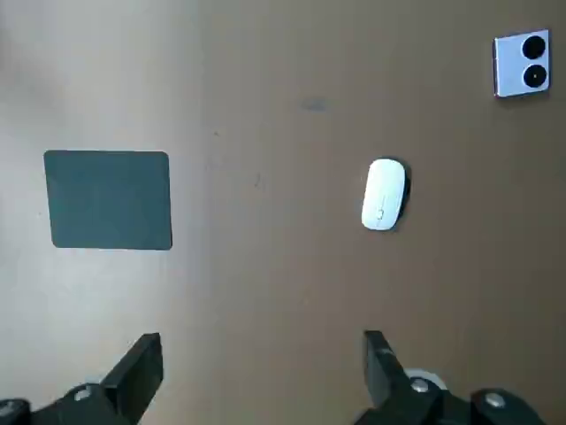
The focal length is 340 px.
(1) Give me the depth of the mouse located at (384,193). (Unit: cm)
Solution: 52.7 centimetres
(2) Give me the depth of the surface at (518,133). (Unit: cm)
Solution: 52.6 centimetres
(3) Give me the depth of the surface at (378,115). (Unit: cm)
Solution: 52.9 centimetres
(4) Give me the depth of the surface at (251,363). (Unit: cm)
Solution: 60.8 centimetres
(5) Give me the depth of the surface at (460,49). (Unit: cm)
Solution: 50.9 centimetres
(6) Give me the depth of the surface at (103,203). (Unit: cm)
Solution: 56.9 centimetres
